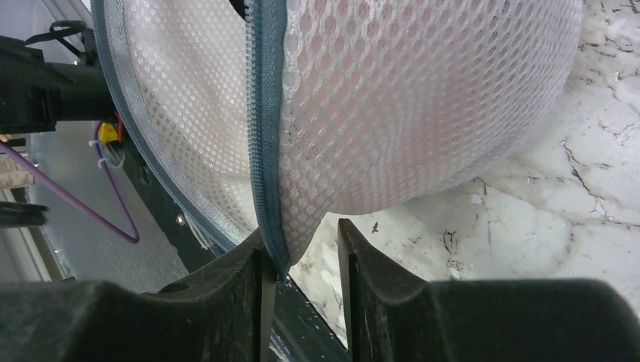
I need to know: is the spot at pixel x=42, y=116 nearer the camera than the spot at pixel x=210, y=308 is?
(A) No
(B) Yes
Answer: A
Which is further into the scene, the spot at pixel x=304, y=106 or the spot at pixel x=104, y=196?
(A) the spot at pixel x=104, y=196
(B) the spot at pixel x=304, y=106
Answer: A
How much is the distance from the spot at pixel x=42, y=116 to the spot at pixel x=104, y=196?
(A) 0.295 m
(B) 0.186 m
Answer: B
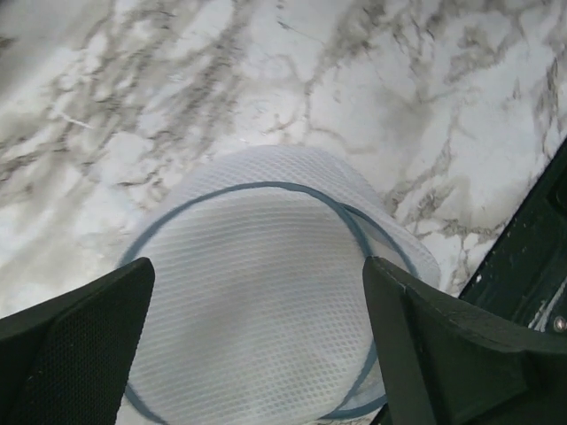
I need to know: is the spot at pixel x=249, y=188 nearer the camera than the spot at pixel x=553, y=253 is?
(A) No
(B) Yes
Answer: B
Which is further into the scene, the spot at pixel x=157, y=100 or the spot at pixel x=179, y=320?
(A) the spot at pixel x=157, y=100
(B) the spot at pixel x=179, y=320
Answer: A
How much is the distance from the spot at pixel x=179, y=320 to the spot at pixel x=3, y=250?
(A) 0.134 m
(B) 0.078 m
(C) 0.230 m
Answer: A
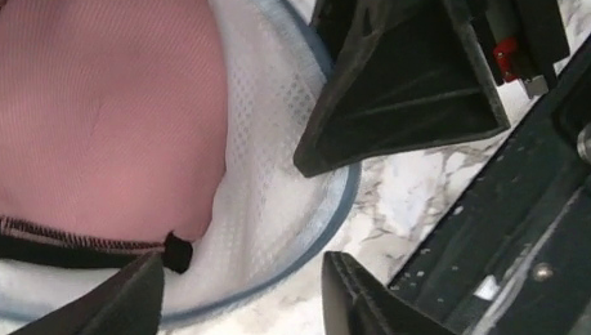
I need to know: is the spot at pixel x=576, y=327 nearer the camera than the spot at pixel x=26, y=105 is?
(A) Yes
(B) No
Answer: B
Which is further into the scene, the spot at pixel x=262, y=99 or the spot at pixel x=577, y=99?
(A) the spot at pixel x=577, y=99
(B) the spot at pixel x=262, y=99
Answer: A
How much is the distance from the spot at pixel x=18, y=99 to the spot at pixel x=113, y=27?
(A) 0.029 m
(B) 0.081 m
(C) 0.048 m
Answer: C
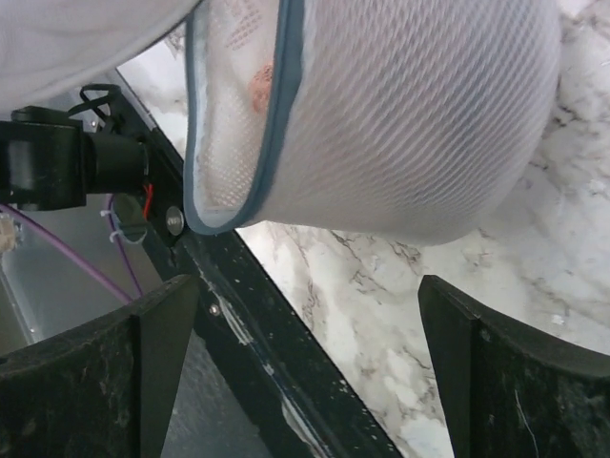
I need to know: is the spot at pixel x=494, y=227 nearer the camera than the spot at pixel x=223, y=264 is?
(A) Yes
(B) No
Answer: A
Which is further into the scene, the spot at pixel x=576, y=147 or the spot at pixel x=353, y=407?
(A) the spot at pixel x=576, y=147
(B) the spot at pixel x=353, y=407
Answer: B
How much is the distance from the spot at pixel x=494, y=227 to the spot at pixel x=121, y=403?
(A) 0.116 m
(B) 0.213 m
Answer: B
